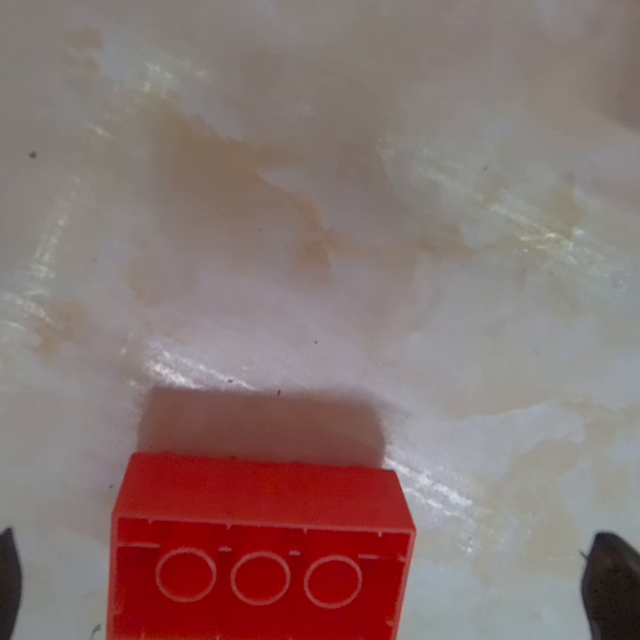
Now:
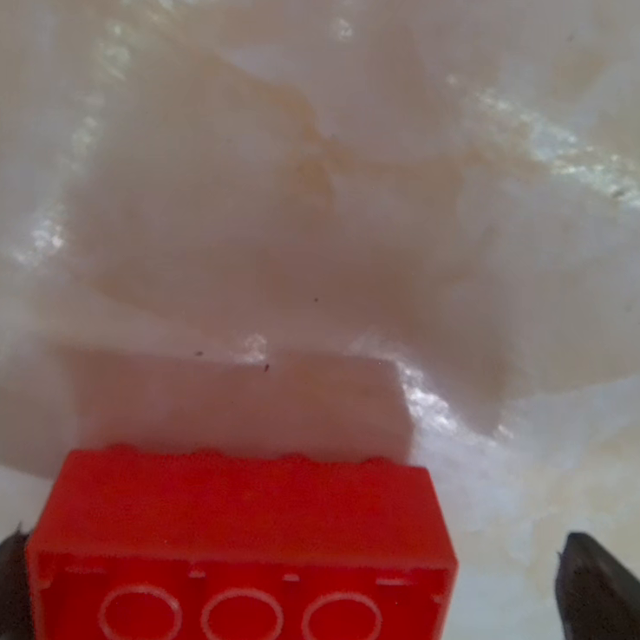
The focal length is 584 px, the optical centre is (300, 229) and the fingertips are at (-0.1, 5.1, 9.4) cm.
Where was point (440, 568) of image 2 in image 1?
[404, 533]
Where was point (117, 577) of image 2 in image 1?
[172, 540]
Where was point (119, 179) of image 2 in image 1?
[183, 257]
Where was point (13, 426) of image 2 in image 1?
[88, 436]
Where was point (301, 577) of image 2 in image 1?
[304, 543]
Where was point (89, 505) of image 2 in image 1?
[152, 489]
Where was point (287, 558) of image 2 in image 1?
[296, 525]
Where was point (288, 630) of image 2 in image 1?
[293, 587]
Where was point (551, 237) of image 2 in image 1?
[479, 300]
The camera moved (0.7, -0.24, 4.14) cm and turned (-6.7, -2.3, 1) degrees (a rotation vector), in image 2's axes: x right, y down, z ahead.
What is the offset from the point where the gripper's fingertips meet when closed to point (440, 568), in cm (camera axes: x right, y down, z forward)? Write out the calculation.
In image 1: (404, 533)
Lens distortion: small
Corrected for the turn = (404, 533) rotated by (6.7, 2.3, -1) degrees = (427, 451)
Disparity in y = 451 - 568 = -117 px
Pixels from centre = 451 - 229 = 222 px
Depth = (focal length * move down - pixels from centre * move ahead) / disparity = (584 * (-0.24) - 222 * 4.14) / (-117) = (-140.16 - 919.08) / (-117) = -1059.24 / (-117) = 9.1 cm
Right of the camera ~ 2.2 cm
Down from the camera ~ 4.9 cm
From the fingertips = (right, down, depth) - fingertips = (2.2, 4.9, 9.1) - (-0.1, 5.1, 9.4) = (2.3, -0.2, -0.3) cm
Between the fingers? maybe
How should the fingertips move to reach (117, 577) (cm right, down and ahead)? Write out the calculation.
In image 1: (172, 540)
Lens distortion: small
Corrected for the turn = (172, 540) rotated by (6.7, 2.3, -1) degrees = (207, 457)
Disparity in y = 457 - 577 = -120 px
Pixels from centre = 457 - 229 = 228 px
Depth = (focal length * move down - pixels from centre * move ahead) / disparity = (584 * (-0.24) - 228 * 4.14) / (-120) = (-140.16 - 943.92) / (-120) = -1084.08 / (-120) = 9.0 cm
Right of the camera ~ -2.8 cm
Down from the camera ~ 5.0 cm
From the fingertips = (right, down, depth) - fingertips = (-2.8, 5.0, 9.0) - (-0.1, 5.1, 9.4) = (-2.7, -0.1, -0.4) cm
Between the fingers? maybe
